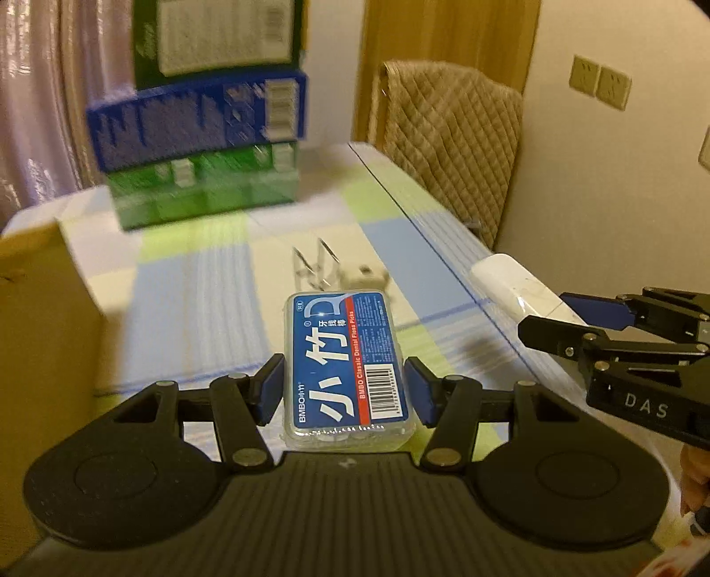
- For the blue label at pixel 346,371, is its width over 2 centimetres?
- Yes.
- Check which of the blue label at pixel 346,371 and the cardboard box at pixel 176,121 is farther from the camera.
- The cardboard box is further away.
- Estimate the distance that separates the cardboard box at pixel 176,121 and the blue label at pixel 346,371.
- Close to 0.355 metres.
